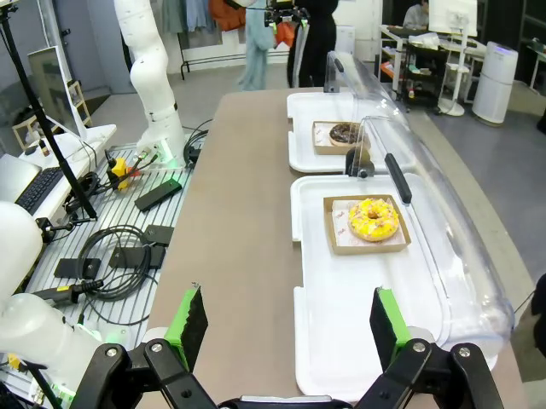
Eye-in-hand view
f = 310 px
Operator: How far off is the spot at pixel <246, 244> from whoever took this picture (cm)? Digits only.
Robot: 57.4
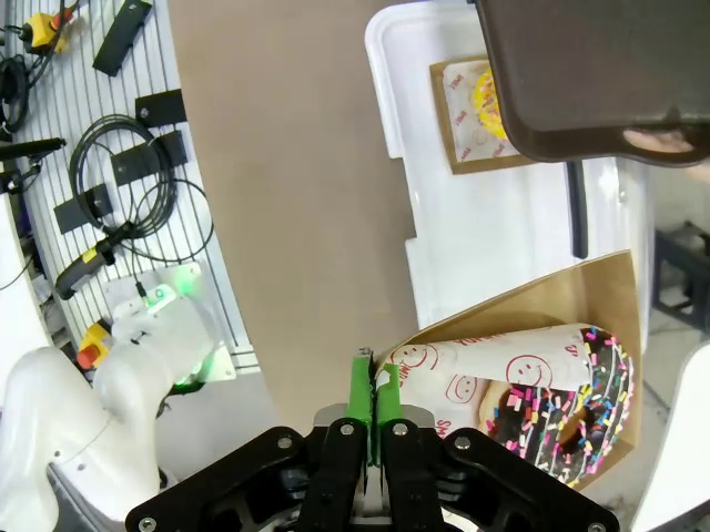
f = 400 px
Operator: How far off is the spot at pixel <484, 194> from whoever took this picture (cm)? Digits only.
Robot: 47.1
